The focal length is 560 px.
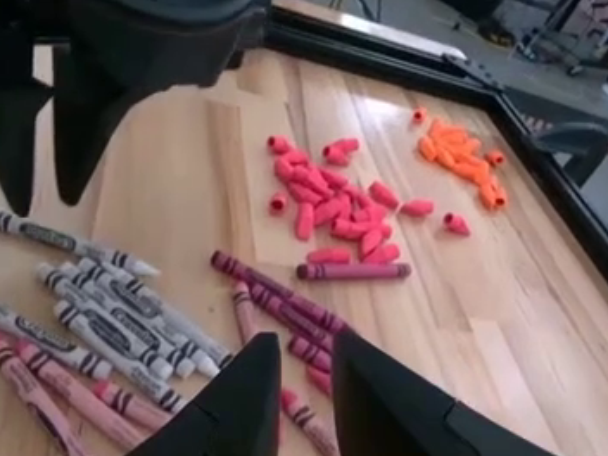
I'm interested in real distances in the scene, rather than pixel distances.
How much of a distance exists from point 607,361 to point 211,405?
37.7 centimetres

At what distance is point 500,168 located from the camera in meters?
0.55

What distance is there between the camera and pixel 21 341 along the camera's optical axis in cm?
22.4

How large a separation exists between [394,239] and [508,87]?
337.0 centimetres

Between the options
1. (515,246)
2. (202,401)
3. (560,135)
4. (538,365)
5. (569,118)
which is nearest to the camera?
(202,401)

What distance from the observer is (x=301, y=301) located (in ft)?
1.00

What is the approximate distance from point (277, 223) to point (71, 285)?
0.14 meters

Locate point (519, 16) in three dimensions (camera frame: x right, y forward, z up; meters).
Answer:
(1.591, 4.381, 1.572)

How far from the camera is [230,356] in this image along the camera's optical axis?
0.859 feet

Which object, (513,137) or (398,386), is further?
(513,137)

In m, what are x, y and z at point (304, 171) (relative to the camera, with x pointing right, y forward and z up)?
(0.000, 0.384, 0.038)

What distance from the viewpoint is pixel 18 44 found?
19.8cm

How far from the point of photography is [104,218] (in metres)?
0.30

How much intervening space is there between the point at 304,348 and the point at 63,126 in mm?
160

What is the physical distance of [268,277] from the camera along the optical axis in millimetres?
318

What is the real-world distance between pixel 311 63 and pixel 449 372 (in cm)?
37.4

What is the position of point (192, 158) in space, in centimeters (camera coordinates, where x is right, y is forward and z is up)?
(-7.6, 37.9, 4.7)

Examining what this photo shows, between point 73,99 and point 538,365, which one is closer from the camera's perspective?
point 73,99

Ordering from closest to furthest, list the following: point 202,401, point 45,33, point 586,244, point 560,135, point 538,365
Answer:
1. point 202,401
2. point 45,33
3. point 538,365
4. point 586,244
5. point 560,135

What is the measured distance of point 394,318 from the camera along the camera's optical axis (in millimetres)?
331

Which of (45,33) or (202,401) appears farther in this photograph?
(45,33)

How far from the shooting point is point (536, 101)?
3.44 metres

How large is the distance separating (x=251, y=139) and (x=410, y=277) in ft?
0.52
